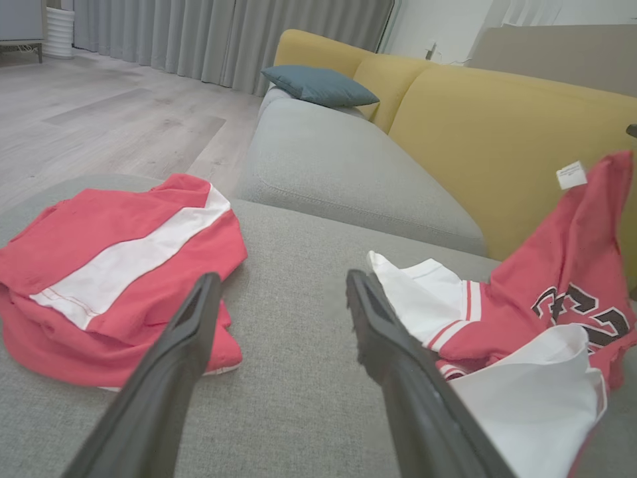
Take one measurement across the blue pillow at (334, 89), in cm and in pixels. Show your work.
Actual size ~ 65.3 cm
Edge pixels: (261, 71), (379, 100)
Size in pixels = sqrt((379 - 261)**2 + (100 - 71)**2) = 122 px
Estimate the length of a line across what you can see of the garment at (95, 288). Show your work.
Actual size ~ 24.2 cm
Edge pixels: (8, 349), (225, 199)
Size in pixels = sqrt((225 - 8)**2 + (349 - 199)**2) = 264 px
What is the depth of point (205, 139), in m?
1.823
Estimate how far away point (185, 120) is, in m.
2.036
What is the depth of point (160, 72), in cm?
321.3
